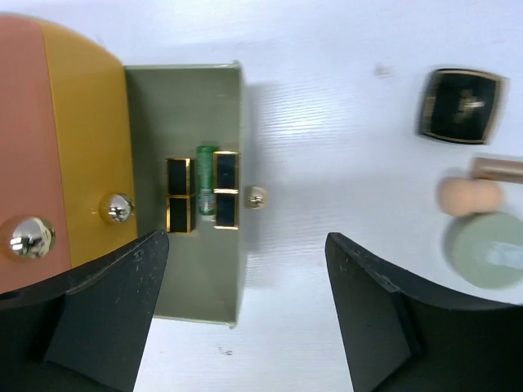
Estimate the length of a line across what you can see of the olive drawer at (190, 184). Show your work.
Physical span ≈ 21.2 cm
Edge pixels: (184, 65), (197, 321)
Apparent span = √((197 - 184)² + (321 - 65)²) = 256 px
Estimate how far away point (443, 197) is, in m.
0.312
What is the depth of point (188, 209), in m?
0.309
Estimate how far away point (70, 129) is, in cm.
18.5
